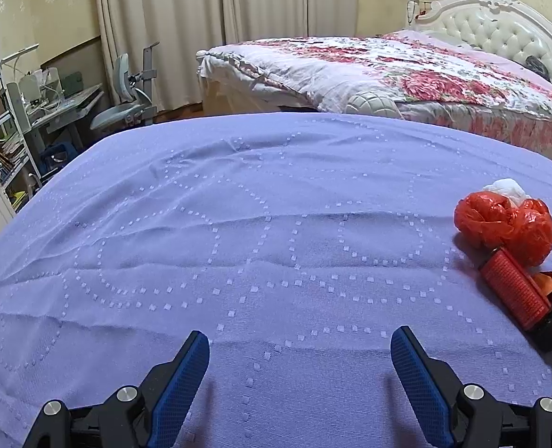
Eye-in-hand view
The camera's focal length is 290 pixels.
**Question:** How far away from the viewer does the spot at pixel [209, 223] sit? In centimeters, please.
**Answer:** Roughly 20.9 centimeters from the viewpoint.

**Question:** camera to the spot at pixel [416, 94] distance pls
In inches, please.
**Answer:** Estimated at 19.9 inches.

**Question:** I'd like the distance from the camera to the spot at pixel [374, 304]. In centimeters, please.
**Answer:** Its depth is about 14.4 centimeters.

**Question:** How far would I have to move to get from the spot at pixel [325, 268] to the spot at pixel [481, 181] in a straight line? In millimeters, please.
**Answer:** Approximately 195 millimeters.

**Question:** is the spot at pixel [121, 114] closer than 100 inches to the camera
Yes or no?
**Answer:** Yes

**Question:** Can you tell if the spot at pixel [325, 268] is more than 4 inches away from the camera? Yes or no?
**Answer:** Yes

